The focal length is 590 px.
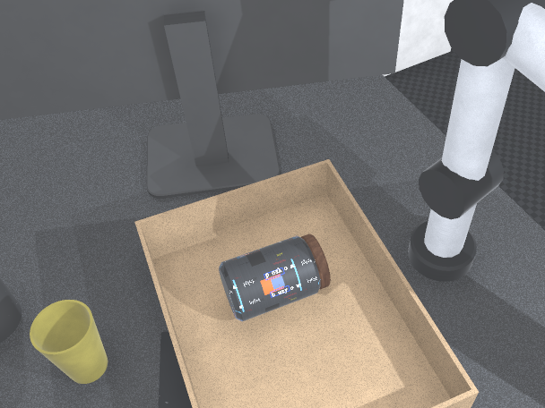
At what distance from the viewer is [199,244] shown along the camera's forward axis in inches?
35.35

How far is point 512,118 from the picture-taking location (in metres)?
2.124

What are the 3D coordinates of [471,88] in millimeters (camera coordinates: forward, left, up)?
(603, -207, 120)

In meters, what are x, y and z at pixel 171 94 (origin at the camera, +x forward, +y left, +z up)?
(0.911, 0.154, 0.168)

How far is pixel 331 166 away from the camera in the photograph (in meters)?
0.887

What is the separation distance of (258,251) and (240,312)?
0.083 meters

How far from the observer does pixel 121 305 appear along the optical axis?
842 millimetres

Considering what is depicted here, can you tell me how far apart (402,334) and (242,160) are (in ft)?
1.308

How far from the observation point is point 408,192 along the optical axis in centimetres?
94.5

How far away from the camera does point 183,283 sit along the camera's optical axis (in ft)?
2.806

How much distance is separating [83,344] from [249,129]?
19.40 inches

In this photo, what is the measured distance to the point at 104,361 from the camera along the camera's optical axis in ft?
2.524

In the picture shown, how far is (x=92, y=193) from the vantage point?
98.4cm

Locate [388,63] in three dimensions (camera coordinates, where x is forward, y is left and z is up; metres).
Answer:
(0.914, -0.181, 0.220)

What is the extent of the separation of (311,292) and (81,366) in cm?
29.9

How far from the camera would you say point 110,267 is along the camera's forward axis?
0.885 meters

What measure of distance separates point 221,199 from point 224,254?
0.084 meters
